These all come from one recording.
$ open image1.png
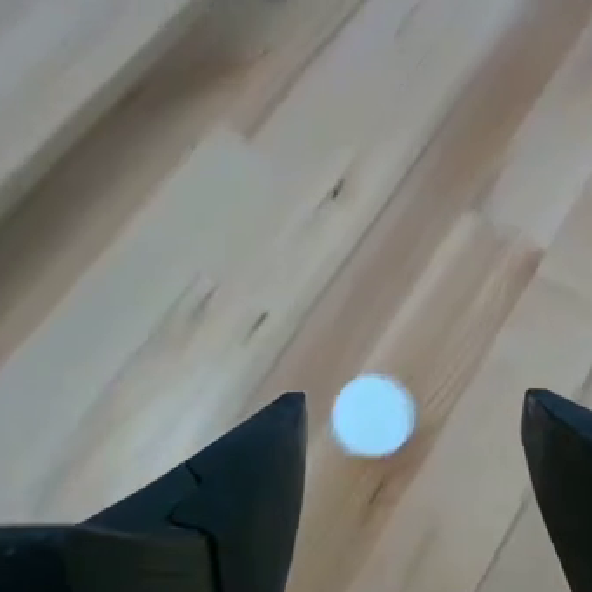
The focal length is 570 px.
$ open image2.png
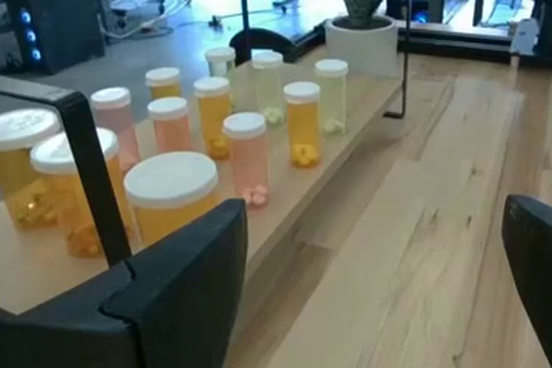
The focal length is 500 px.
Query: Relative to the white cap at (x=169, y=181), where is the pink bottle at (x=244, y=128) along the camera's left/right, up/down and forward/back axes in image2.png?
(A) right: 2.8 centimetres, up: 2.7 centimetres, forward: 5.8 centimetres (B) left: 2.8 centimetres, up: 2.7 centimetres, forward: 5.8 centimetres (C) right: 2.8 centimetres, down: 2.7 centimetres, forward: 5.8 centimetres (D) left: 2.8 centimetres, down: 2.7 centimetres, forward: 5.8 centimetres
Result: A
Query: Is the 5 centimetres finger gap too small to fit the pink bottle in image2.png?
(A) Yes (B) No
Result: B
